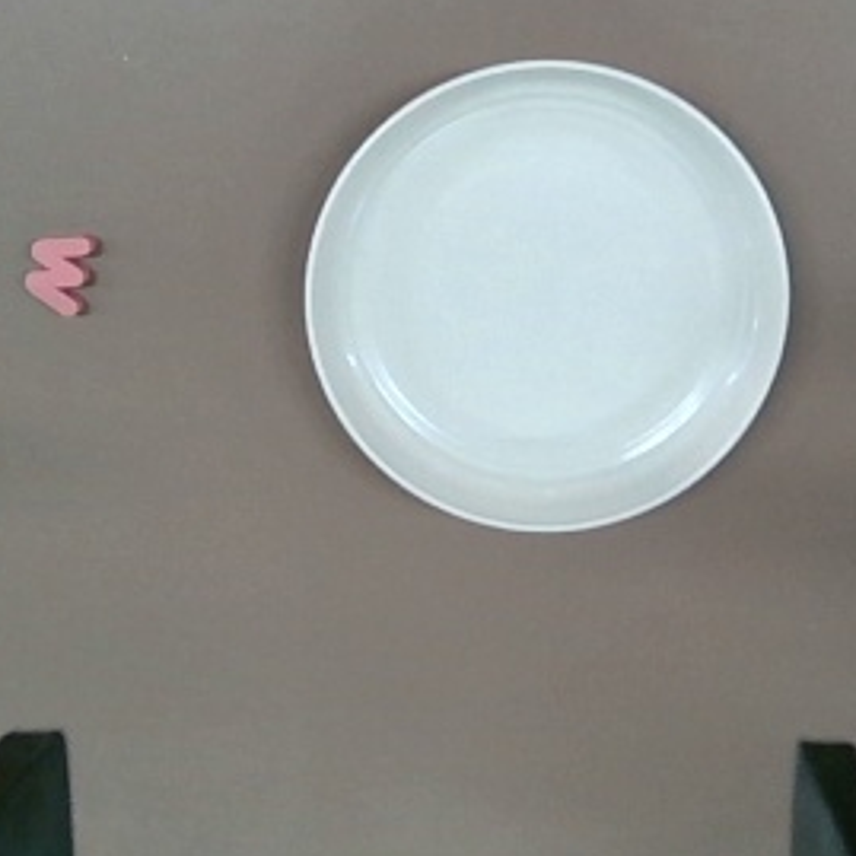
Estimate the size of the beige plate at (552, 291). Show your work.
Real span ~ 20.0 cm
Edge pixels: (303, 297), (790, 297)
Span in the image = 790 - 303 = 487 px
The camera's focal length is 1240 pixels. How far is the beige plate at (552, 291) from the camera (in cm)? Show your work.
Depth = focal length * real span / span in the image = 1240 * 20.0 / 487 = 50.9 cm
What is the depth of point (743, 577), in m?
0.559
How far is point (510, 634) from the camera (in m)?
0.567
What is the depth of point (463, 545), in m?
0.556
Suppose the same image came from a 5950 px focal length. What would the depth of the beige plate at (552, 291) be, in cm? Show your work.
Depth = focal length * real span / span in the image = 5950 * 20.0 / 487 = 244.4 cm
